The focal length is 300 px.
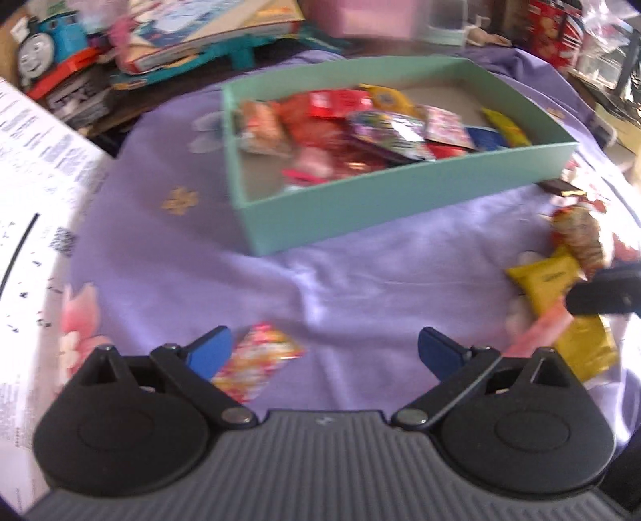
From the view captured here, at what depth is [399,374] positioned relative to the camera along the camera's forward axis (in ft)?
0.584

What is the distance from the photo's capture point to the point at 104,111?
418 millimetres

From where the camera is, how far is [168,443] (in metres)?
0.046

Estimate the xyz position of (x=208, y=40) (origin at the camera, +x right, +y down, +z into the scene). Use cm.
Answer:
(-19.8, -37.5, 38.6)

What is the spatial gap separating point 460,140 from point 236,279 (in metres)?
0.277

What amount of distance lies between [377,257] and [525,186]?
205 mm

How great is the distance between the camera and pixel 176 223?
25.8 centimetres

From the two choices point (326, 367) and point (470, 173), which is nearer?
point (326, 367)

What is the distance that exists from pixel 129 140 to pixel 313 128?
0.317 metres

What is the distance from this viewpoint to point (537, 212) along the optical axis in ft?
0.811

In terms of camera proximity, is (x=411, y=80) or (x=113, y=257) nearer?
(x=113, y=257)

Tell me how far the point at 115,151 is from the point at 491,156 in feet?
1.996

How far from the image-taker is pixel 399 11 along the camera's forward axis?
46.7cm

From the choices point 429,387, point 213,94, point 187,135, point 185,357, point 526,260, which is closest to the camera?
point 185,357

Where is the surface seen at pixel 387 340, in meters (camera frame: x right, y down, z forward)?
(0.043, 0.056, 0.192)

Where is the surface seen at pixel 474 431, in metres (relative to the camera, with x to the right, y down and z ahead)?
(0.033, 0.038, 0.050)

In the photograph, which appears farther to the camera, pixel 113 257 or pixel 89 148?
pixel 89 148

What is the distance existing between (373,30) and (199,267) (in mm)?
583

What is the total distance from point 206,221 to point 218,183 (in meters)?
0.050

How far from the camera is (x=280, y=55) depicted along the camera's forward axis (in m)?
0.474

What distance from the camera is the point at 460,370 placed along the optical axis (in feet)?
0.257

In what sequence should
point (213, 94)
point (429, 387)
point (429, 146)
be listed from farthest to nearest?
1. point (213, 94)
2. point (429, 146)
3. point (429, 387)

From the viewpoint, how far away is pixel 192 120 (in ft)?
1.233
